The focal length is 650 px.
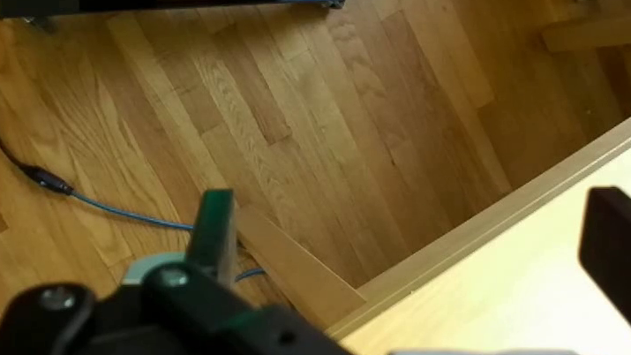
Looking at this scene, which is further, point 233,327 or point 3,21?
point 3,21

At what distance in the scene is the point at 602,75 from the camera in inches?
63.75

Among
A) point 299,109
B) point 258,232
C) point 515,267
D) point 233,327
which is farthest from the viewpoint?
point 299,109

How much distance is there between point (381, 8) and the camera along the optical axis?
1.422 meters

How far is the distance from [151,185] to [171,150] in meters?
0.081

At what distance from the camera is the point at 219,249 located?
12.9 cm

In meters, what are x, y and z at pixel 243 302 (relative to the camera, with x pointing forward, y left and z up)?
(0.106, 0.012, -0.020)

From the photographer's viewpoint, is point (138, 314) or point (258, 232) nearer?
point (138, 314)

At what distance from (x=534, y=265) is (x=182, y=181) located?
80.5 centimetres

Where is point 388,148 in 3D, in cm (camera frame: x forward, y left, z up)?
(146.1, -16.3, 6.6)

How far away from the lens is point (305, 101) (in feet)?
4.541

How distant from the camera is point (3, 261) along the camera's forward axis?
121.6 cm

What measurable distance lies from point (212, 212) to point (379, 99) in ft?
4.339

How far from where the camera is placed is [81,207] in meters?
1.245

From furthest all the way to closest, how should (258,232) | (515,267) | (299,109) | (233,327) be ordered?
(299,109)
(258,232)
(515,267)
(233,327)

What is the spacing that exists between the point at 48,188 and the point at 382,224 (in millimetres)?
711

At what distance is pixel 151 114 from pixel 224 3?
26.7cm

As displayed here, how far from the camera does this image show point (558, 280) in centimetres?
69.5

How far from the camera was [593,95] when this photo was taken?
5.309ft

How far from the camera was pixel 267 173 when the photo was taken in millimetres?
1374

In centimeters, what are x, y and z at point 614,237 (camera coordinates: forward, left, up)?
(14.7, -6.6, -1.3)

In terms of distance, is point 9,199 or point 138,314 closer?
point 138,314

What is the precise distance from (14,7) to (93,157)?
0.315 m
